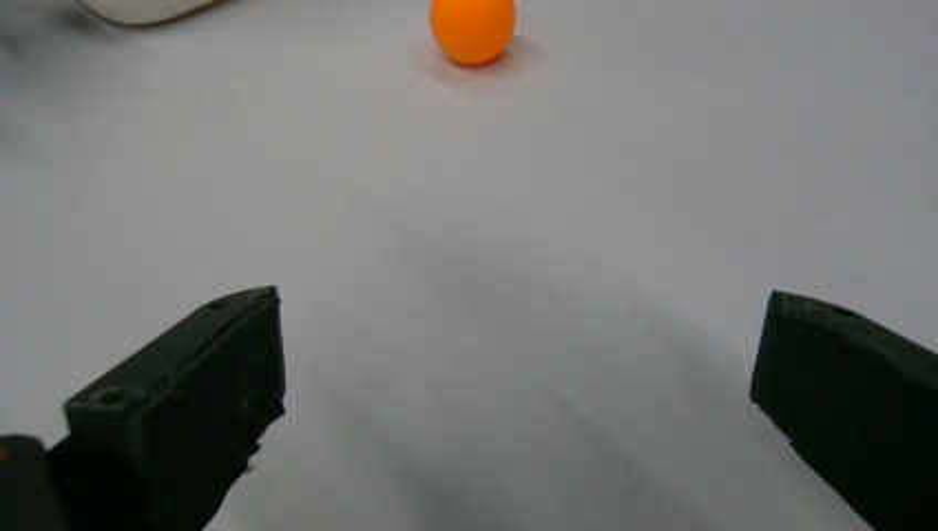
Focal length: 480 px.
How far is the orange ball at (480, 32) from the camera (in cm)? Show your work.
Real size ≈ 3.6 cm
Edges: (432, 32), (512, 32)
Size in pixels = 512 - 432 = 80 px
Distance = focal length * real size / size in pixels = 480 * 3.6 / 80 = 21.6 cm
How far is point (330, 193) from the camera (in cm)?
18.4
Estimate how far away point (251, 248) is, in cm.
16.9
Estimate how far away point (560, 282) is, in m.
0.154
